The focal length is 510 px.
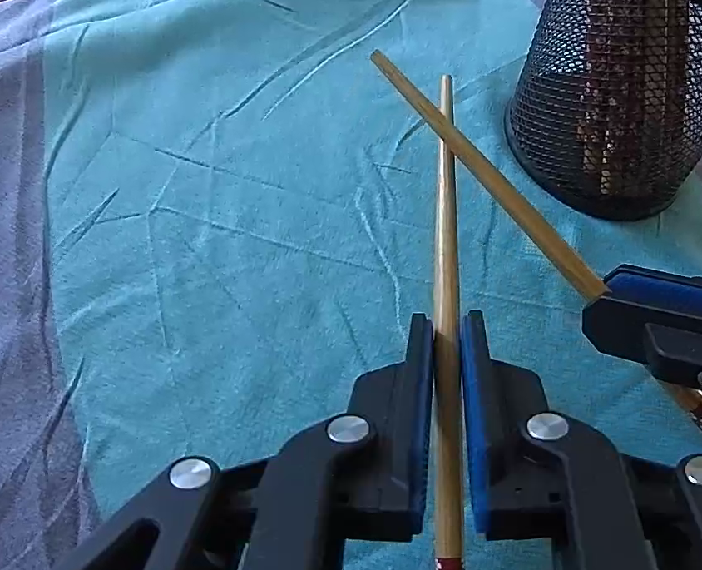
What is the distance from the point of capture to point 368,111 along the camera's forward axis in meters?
0.19

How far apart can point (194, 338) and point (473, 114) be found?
0.430ft

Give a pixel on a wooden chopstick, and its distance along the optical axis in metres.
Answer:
[447,227], 0.138 metres

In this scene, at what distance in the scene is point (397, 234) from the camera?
16.1 centimetres

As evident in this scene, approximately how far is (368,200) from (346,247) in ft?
0.07

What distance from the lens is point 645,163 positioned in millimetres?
144

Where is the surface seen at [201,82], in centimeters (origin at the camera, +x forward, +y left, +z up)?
(19.0, 6.3, 7.8)

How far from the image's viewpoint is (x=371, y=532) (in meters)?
0.07

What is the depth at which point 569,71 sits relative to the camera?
13.8 centimetres

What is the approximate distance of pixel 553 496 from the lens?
69mm

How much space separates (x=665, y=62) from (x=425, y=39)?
123mm

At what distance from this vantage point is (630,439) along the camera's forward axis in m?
0.13

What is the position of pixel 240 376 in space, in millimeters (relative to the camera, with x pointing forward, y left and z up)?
(138, 31, -26)

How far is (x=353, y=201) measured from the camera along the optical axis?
16.7 centimetres

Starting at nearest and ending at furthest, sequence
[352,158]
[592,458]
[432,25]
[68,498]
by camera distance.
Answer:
1. [592,458]
2. [68,498]
3. [352,158]
4. [432,25]

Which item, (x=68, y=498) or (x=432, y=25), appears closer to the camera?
(x=68, y=498)

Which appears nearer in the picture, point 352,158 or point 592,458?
point 592,458

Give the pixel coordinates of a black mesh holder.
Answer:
(655, 86)
